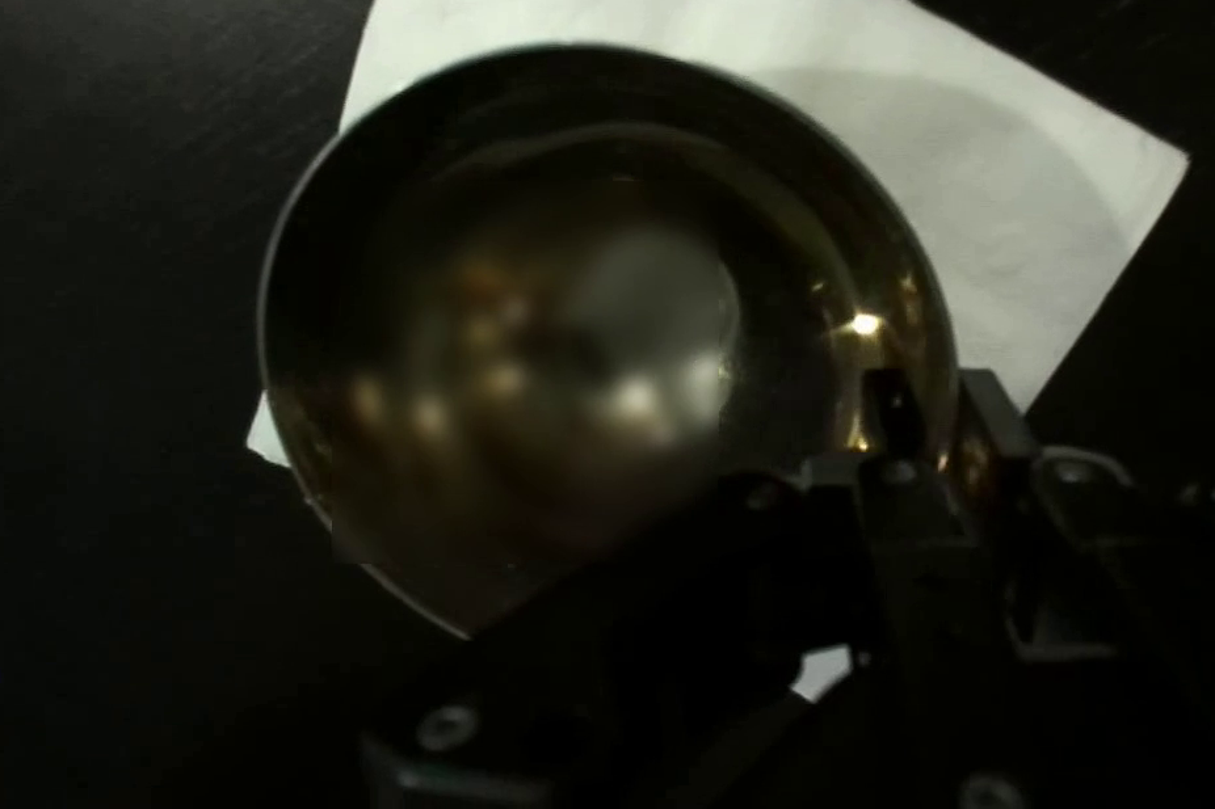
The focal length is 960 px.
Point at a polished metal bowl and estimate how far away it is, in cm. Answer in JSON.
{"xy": [596, 279], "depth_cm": 19.0}
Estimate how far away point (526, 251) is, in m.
0.184
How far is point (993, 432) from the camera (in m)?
0.144
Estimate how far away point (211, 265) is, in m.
0.230
